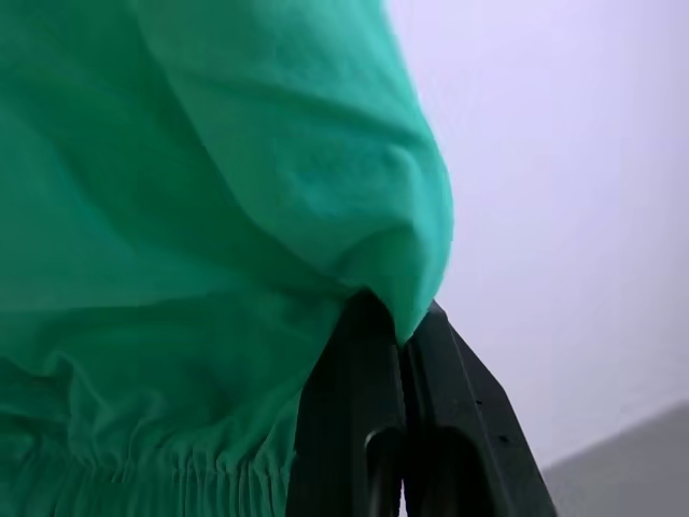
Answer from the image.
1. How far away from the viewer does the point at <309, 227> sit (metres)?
The depth is 0.068 m.
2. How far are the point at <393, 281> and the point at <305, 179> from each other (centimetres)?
It comes to 2.2 cm.
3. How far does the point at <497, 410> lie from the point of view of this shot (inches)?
It's about 2.6 in away.
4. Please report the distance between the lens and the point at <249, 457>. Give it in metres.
0.108 m from the camera.
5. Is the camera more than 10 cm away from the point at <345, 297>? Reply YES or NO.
NO
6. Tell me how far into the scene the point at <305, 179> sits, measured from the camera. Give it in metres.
Its depth is about 0.068 m.
